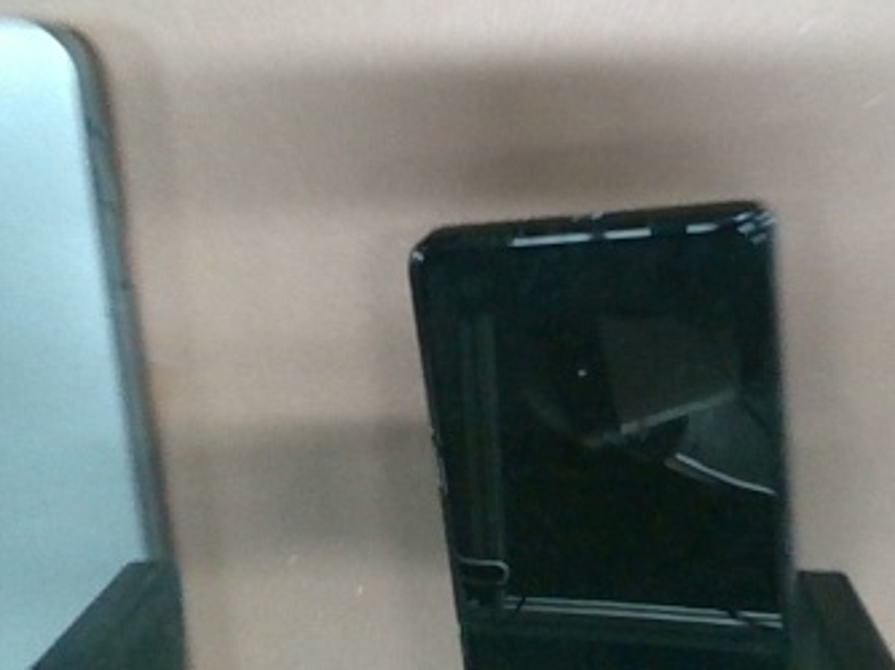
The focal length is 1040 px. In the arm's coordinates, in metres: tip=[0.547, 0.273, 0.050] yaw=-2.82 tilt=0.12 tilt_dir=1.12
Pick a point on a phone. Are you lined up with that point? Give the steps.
Phone: pixel (614, 483)
Going straight down, the gripper lands at: (525, 484)
Error right in the image ≈ 0.017 m
Error up in the image ≈ 0.001 m
Image right, in the arm's axes = (cos(yaw), sin(yaw)) = (cos(-2.82), sin(-2.82)) = (-0.949, -0.316)
Image up, in the arm's axes = (-sin(yaw), cos(yaw)) = (0.316, -0.949)
Move = error right * image right + error up * image up = 0.017 * (-0.949, -0.316) + 0.001 * (0.316, -0.949) = (-0.016, -0.006) m
New position = tip + move = (0.547, 0.273) + (-0.016, -0.006) = (0.531, 0.267) m
Distance to move = sqrt((-0.016)^2 + (-0.006)^2) = 0.017 m
Lined up (within 0.02 m)? 0.017 < 0.02, so yes
